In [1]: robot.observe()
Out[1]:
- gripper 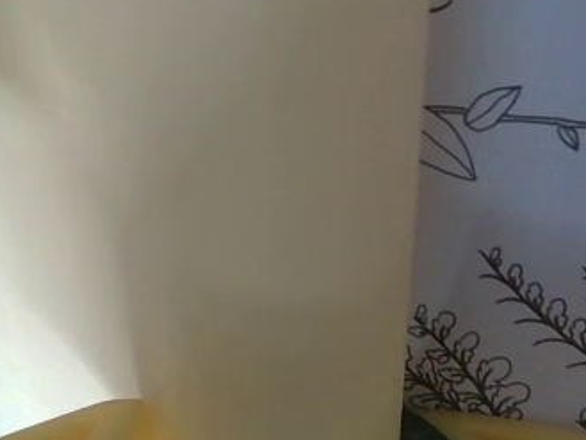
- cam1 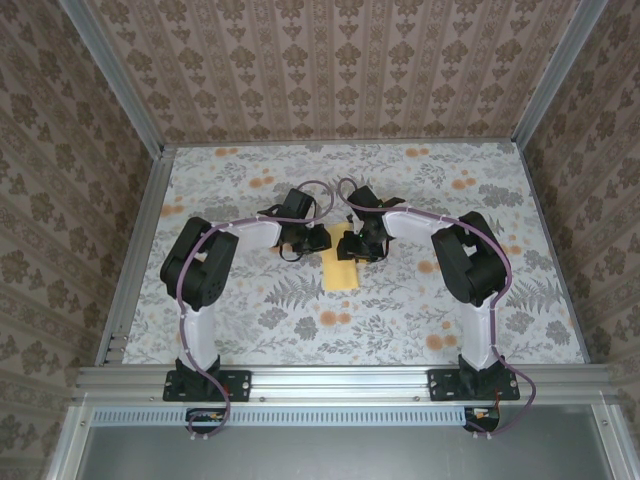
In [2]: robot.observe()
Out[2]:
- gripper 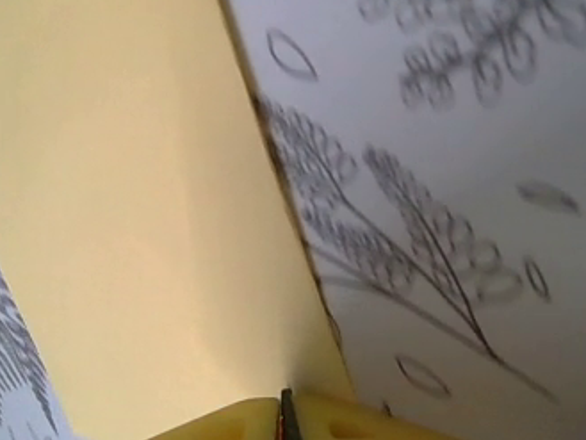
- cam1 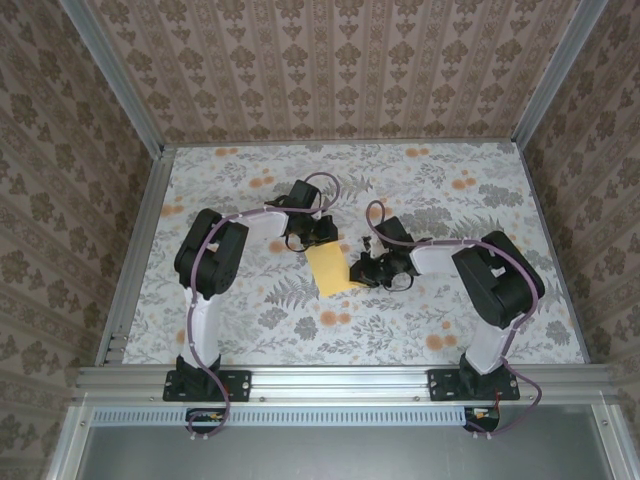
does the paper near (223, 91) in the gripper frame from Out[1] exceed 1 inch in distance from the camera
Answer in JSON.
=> {"estimate": true}
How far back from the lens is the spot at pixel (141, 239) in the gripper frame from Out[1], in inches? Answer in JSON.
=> {"estimate_in": 3.5}
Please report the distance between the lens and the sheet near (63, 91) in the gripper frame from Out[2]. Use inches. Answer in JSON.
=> {"estimate_in": 4.2}
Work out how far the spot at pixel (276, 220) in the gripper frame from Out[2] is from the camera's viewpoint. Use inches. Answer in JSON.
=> {"estimate_in": 3.3}
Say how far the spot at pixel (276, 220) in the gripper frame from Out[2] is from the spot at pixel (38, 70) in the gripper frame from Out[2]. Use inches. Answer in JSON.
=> {"estimate_in": 2.1}
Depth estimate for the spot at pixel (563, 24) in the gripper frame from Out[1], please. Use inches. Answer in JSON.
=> {"estimate_in": 2.5}
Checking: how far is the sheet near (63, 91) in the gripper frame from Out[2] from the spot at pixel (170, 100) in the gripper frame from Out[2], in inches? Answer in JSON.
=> {"estimate_in": 1.1}
